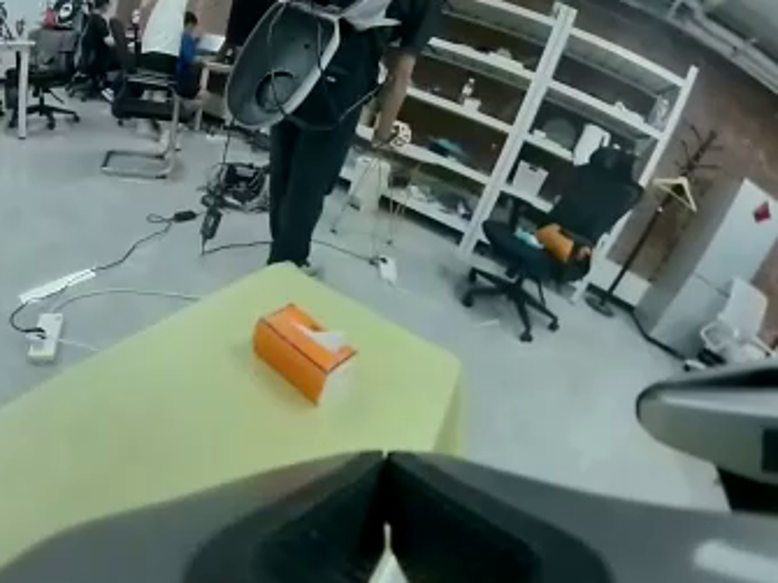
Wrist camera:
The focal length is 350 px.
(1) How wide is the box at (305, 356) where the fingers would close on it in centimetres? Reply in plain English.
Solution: Around 10 cm, I'd say.
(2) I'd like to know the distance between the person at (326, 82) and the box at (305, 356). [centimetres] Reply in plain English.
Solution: ~99 cm
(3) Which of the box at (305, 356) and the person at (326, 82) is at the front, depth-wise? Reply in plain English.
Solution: The nearer one is the box.
